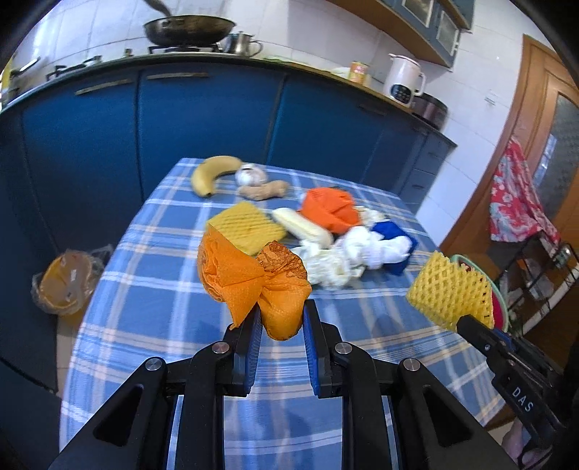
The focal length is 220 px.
Query: Say the depth of the surface at 187,137.
Result: 50.0 centimetres.
Query: Which one's further back, the crumpled orange cloth wrapper at 254,279 or the orange knitted hat at 332,210?
Result: The orange knitted hat.
Query: the banana at 212,172 further from lens than the pale corn cob at 301,227
True or false?
Result: True.
Query: How much extra distance from the camera does the blue cabinets at 202,119 have compared with the blue checked tablecloth at 151,300?
Result: 29.6 centimetres.
Query: How far is the surface at 400,186 from me, looking through this camera?
Result: 108.9 centimetres.
Query: how far behind the blue cloth at 392,234, depth-wise, is the garlic bulb at 249,175?
Result: 10.4 centimetres.
